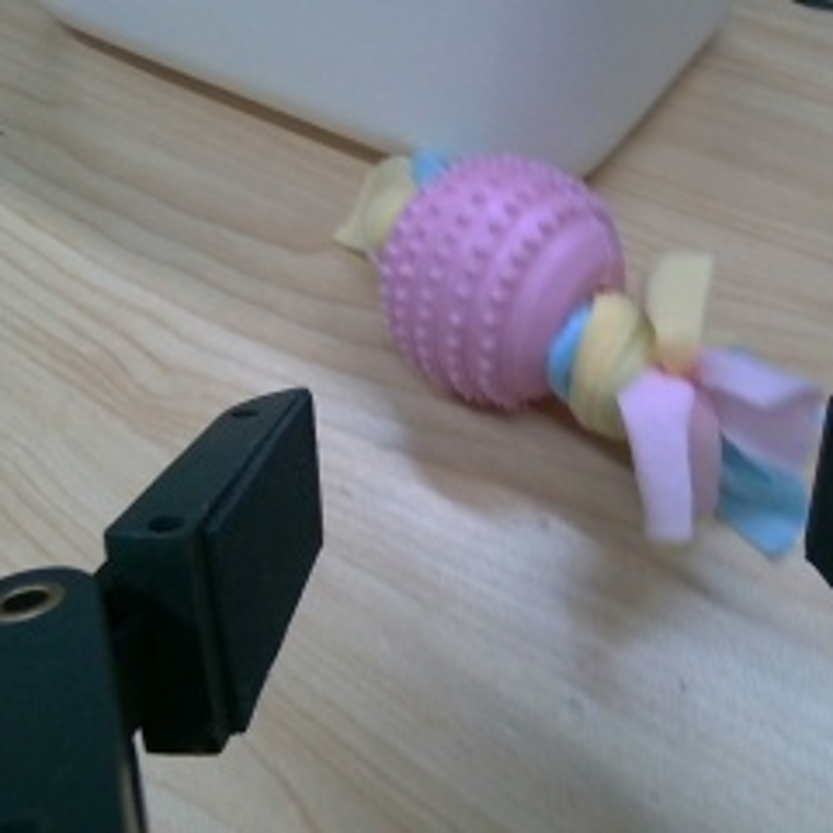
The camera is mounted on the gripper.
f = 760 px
<question>Looking at the picture, what's the actual width of the pink ball toy @ <501, 255>? Roughly is fine.</question>
<answer>4 centimetres.</answer>
<question>Which is nearer in depth, the white plastic tub or the pink ball toy @ <501, 255>?</question>
<answer>The pink ball toy.</answer>
